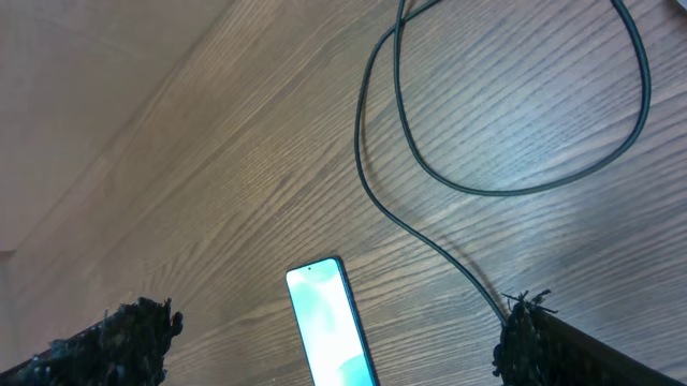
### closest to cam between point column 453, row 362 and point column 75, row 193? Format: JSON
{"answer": "point column 453, row 362"}

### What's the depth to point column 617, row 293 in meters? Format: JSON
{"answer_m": 0.254}

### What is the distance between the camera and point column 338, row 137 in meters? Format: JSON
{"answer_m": 0.377}

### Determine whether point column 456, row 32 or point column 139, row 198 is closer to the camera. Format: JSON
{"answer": "point column 456, row 32"}

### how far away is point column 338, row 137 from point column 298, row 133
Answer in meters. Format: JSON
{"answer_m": 0.054}

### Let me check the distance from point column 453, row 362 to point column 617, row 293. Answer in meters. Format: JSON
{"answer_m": 0.141}

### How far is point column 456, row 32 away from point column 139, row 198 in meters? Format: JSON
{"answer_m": 0.523}

